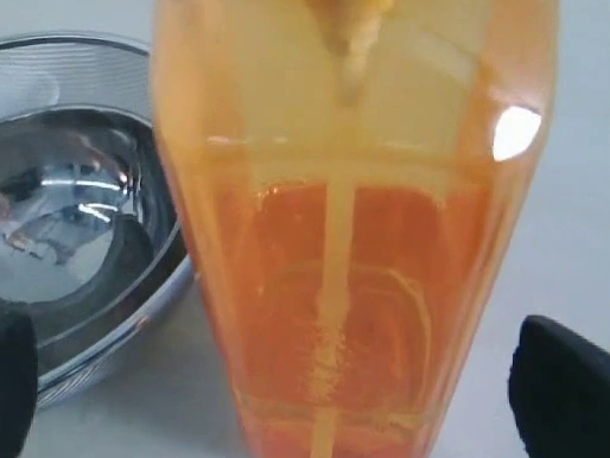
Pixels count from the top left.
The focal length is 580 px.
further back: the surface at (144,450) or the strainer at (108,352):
The surface at (144,450).
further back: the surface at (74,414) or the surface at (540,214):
The surface at (540,214).
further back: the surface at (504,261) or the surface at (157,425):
The surface at (504,261).
